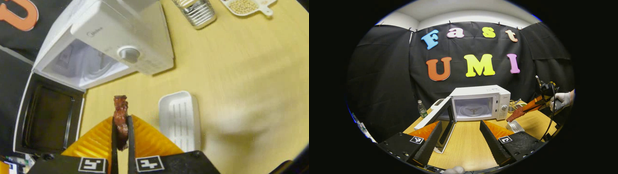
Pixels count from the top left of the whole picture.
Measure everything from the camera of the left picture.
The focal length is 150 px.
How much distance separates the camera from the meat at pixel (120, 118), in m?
about 0.14 m
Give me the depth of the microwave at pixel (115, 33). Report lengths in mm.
about 214 mm
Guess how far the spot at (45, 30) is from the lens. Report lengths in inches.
about 25 in
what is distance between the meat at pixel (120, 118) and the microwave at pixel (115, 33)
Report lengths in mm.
about 157 mm
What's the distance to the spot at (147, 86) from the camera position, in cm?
about 40 cm
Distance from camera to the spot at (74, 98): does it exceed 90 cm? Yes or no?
no
